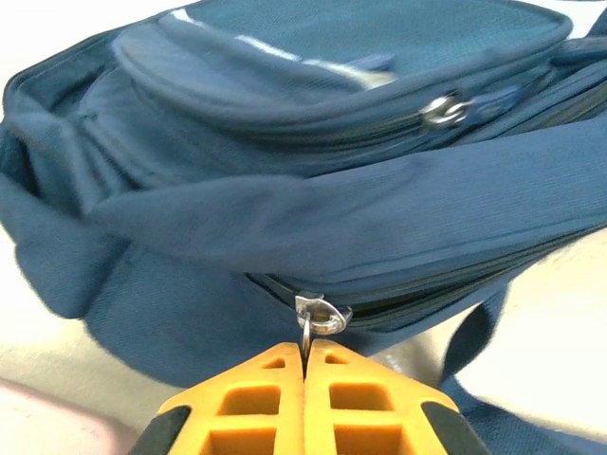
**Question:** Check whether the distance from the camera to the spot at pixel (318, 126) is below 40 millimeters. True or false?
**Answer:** False

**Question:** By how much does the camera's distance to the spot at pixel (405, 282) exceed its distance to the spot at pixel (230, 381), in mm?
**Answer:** 21 millimeters

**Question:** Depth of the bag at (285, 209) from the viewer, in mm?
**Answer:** 94 millimeters

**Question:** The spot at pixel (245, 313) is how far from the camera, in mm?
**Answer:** 120 millimeters

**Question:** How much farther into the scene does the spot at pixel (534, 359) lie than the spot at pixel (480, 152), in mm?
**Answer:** 88 millimeters

